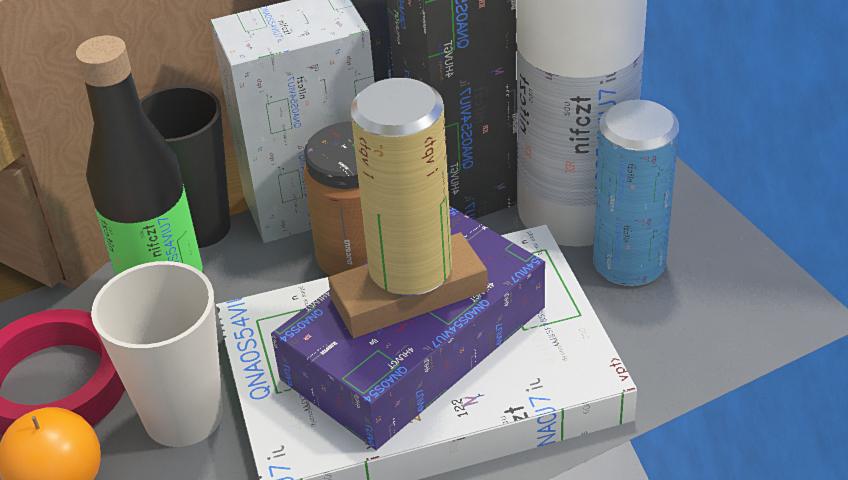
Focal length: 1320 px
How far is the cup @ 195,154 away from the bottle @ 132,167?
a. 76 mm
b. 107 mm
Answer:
b
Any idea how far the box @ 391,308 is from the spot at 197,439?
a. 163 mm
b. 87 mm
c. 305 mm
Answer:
a
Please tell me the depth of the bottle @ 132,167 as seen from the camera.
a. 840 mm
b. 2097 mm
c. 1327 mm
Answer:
a
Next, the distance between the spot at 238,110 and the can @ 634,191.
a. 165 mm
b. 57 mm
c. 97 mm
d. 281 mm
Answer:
d
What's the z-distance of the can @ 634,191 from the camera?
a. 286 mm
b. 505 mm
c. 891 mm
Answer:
c
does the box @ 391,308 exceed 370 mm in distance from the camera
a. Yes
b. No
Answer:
a
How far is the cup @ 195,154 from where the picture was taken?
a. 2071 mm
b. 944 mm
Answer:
b
